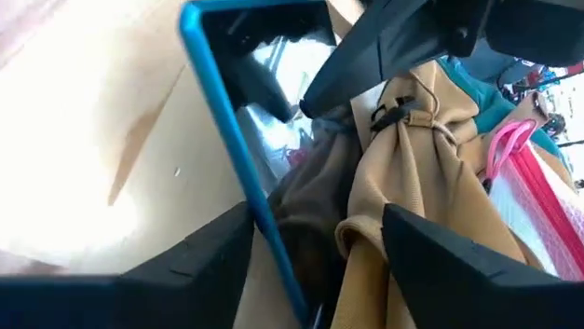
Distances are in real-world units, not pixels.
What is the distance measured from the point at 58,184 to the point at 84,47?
50 millimetres

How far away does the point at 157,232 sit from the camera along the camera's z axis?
0.111 meters

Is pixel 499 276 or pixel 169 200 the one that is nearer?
pixel 499 276

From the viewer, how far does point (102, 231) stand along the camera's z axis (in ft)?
0.322

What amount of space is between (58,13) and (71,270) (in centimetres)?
8.5

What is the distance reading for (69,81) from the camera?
0.100m

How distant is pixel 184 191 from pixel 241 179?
4.0cm

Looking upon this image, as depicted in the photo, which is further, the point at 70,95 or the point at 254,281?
the point at 254,281

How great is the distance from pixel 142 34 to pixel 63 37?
29mm

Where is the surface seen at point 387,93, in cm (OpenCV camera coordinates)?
(6.1, -4.6, 19.5)

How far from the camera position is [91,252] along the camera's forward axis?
94mm

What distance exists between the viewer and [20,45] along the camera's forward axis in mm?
92

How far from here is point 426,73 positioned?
0.672 feet

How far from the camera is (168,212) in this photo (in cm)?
11.6

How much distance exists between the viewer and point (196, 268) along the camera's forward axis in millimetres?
61

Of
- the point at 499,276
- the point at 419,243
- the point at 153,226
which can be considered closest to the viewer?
the point at 499,276

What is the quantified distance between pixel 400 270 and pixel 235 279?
50 millimetres

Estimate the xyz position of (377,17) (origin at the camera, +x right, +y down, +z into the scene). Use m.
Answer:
(0.031, -0.053, 0.108)

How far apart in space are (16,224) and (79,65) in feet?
0.180

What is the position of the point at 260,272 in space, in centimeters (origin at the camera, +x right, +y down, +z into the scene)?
(-1.4, 4.9, 13.7)

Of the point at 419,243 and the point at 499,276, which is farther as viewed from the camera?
the point at 419,243

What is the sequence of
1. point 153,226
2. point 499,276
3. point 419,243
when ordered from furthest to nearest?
point 153,226, point 419,243, point 499,276

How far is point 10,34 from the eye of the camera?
9.1cm
